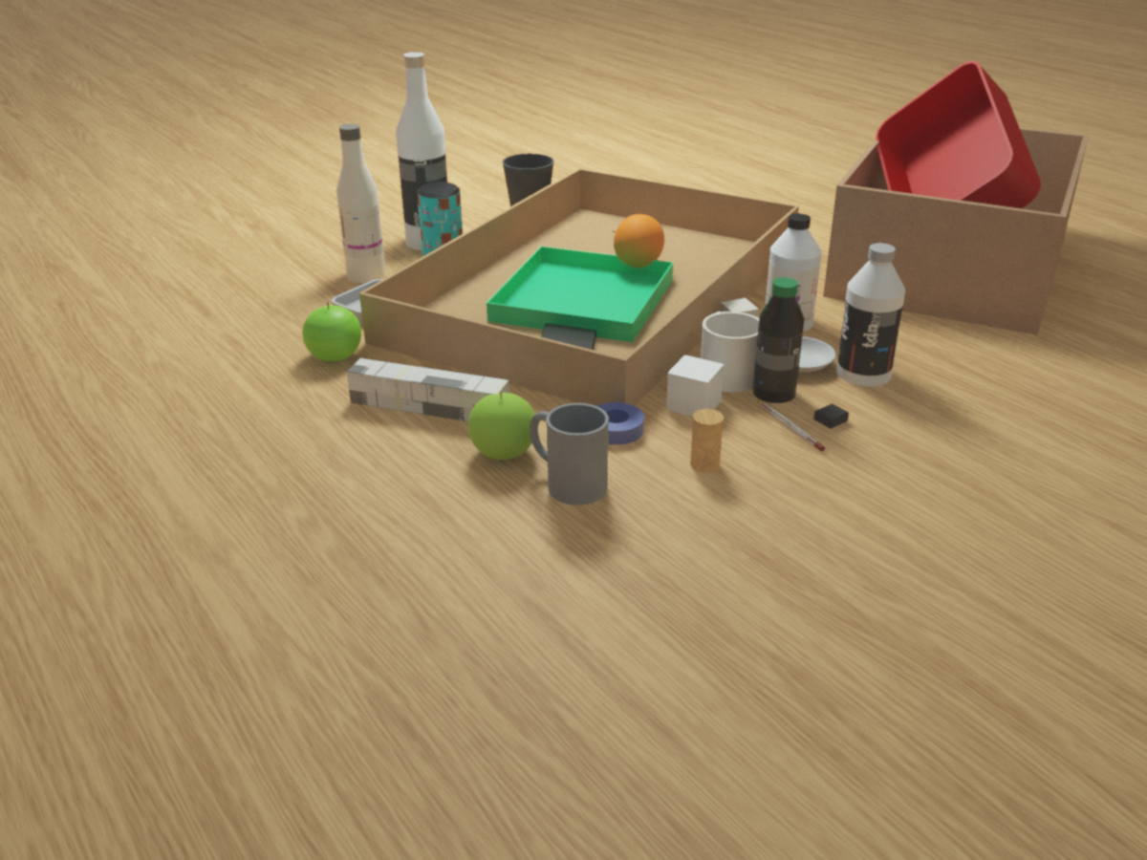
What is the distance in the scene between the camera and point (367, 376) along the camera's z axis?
52.22 inches

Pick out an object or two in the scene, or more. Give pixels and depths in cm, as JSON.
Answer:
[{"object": "bin", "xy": [959, 143], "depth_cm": 166.9}]

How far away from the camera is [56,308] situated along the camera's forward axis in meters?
1.602

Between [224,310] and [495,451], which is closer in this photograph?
[495,451]

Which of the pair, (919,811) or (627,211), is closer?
(919,811)

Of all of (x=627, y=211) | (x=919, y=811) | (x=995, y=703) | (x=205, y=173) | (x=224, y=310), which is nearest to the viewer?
(x=919, y=811)

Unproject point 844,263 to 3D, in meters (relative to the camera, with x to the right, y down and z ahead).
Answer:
(0.391, -0.241, 1.576)

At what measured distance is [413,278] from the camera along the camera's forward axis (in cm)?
154.8

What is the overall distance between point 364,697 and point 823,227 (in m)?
1.244

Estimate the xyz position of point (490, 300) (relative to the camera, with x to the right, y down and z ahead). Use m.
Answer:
(-0.117, -0.183, 1.540)

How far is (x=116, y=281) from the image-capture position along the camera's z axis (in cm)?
168.4

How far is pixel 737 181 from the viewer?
206.6 centimetres

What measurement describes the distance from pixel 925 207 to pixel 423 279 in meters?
0.705

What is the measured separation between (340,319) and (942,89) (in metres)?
0.975

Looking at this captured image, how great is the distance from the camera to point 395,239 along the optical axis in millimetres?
1824

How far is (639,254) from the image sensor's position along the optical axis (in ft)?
5.368

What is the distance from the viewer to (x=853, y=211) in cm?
153.4

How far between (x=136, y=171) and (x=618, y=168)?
94.6 cm
